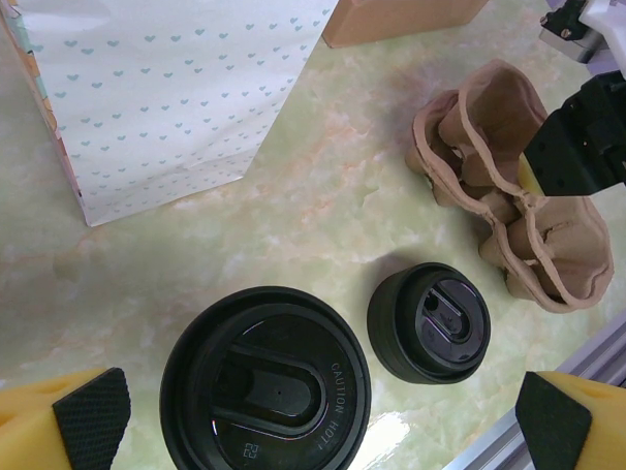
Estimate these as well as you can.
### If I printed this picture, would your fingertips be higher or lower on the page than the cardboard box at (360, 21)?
lower

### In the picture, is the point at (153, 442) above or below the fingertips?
below

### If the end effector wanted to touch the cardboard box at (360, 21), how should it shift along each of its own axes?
right by 31 millimeters, up by 66 millimeters, forward by 343 millimeters

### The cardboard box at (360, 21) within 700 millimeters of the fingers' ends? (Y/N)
Y

